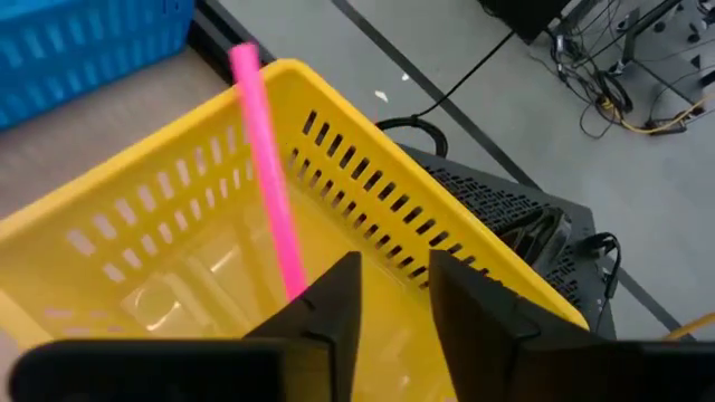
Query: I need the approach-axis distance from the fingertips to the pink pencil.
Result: 3.6 centimeters.
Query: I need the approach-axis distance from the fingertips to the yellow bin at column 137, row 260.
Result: 2.2 centimeters.
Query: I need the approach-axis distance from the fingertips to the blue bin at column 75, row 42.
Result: 4.5 centimeters.
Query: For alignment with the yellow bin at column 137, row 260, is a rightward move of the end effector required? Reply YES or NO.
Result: NO
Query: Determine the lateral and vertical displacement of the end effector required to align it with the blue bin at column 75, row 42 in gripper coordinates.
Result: 11.3 centimeters left, then 6.4 centimeters up.
